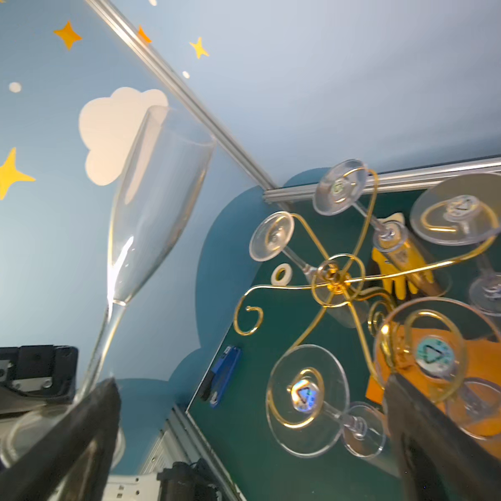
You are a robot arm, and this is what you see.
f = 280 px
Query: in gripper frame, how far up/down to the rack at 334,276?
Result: 77 millimeters down
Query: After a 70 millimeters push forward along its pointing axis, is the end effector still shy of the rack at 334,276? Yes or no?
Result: yes
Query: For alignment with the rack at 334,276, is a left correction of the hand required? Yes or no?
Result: no
